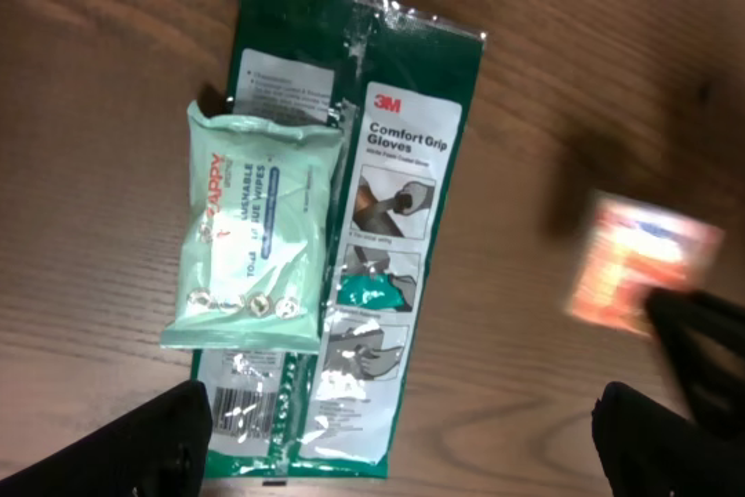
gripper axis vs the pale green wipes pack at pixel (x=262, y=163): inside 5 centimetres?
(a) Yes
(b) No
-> (b) No
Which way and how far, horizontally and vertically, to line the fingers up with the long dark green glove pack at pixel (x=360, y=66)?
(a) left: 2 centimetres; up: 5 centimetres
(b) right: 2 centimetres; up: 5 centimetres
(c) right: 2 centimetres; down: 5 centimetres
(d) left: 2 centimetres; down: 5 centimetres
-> (a) left: 2 centimetres; up: 5 centimetres
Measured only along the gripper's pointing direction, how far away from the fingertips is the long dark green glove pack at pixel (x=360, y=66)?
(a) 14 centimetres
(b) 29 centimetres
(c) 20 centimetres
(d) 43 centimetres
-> (c) 20 centimetres
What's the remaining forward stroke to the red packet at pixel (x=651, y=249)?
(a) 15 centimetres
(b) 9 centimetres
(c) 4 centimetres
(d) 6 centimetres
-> (a) 15 centimetres
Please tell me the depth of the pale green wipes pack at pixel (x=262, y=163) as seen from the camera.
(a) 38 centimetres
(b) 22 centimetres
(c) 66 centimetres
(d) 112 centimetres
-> (b) 22 centimetres
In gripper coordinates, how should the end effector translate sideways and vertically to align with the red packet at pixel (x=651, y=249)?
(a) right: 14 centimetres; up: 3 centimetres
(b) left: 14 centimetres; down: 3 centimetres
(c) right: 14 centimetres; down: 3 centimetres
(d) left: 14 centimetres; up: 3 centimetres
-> (c) right: 14 centimetres; down: 3 centimetres
